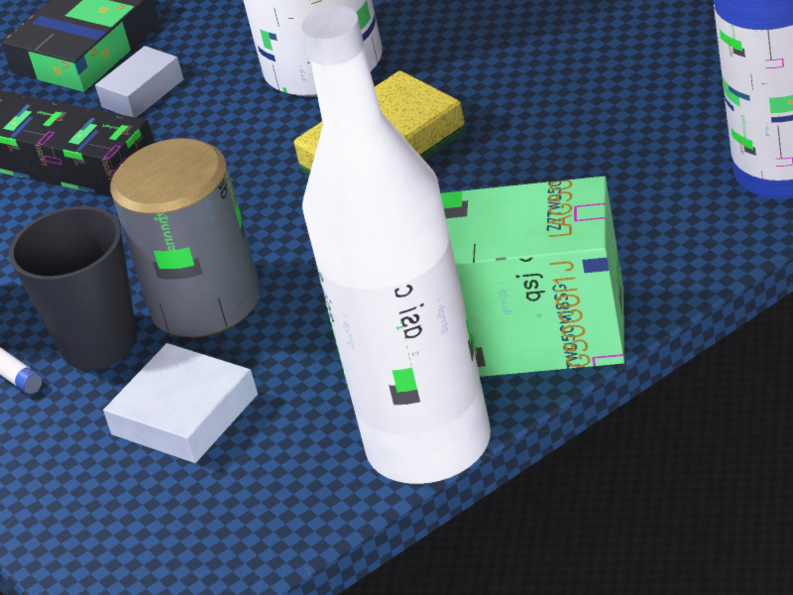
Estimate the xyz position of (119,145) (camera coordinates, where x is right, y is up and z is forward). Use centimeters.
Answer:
(-19.1, 10.5, 173.4)

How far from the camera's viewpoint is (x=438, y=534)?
7.741 ft

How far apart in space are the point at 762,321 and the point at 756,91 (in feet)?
3.150

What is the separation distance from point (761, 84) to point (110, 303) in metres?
0.428

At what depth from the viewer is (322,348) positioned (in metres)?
1.585

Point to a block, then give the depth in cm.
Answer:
(139, 81), 181.7 cm

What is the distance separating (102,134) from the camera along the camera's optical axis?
1747mm

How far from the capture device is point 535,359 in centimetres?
152.5

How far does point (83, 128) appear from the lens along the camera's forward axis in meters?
1.757

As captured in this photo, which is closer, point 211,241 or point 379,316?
point 379,316

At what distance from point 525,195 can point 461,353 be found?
13.1cm

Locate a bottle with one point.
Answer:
(389, 273)

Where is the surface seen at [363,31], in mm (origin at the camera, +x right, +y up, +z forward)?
(-23, 188, 1780)

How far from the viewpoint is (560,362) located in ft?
5.005

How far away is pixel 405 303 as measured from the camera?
4.560 feet

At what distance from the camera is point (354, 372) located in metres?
1.437

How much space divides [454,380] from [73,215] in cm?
30.6

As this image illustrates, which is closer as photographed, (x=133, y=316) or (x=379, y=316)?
(x=379, y=316)

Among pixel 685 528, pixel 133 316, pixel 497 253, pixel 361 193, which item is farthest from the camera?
pixel 685 528
